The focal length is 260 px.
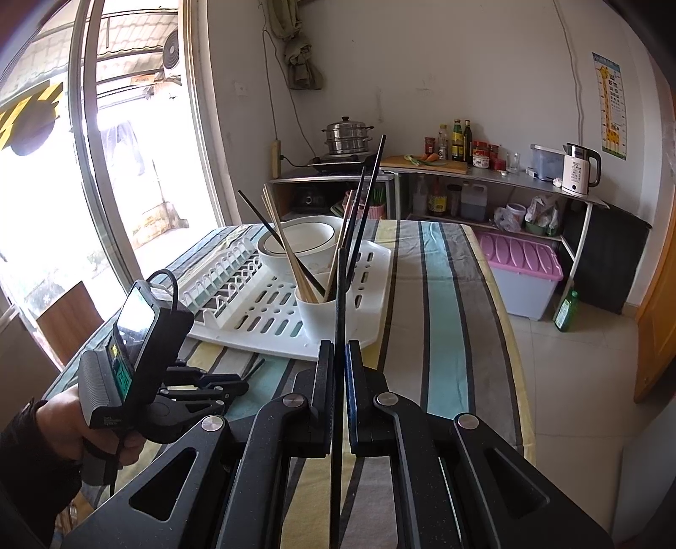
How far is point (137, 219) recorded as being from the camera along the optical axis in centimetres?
259.0

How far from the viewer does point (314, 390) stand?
0.283ft

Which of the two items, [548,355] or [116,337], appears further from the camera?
[548,355]

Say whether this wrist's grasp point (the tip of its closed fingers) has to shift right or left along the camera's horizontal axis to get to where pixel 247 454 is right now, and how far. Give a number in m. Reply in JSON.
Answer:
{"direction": "left", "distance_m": 0.025}

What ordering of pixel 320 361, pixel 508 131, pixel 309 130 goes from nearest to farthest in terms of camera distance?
1. pixel 320 361
2. pixel 508 131
3. pixel 309 130

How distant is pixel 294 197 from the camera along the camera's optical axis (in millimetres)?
1587

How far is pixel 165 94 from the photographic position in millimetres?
1852

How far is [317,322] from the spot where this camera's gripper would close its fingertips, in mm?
159

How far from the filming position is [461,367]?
260 millimetres

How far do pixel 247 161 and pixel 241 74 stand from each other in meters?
0.53

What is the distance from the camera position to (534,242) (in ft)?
3.93

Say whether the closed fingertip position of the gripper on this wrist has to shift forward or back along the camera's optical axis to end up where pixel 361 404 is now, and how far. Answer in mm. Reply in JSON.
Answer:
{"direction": "back", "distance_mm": 51}

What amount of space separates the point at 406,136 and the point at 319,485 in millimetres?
1687

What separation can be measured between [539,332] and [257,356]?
1413 millimetres

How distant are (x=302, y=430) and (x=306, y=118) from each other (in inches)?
76.41

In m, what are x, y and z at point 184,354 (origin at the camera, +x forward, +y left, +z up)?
(0.321, 0.220, -0.102)

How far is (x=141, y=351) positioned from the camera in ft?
0.42

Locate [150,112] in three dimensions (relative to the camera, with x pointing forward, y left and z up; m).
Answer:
(1.904, 2.121, 1.947)

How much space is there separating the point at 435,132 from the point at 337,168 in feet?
2.17

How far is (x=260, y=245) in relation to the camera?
403 millimetres

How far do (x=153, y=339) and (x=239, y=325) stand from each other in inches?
9.14

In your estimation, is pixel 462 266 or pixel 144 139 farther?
pixel 144 139

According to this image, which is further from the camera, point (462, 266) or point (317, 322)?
point (462, 266)

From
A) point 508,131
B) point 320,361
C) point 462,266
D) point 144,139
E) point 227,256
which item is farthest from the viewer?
point 144,139

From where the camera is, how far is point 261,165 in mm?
1342

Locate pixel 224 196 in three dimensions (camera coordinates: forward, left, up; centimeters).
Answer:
(126.8, 61.0, 47.4)

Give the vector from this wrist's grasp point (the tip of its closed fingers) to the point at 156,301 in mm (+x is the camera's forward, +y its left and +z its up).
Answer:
(18, 125, 24)
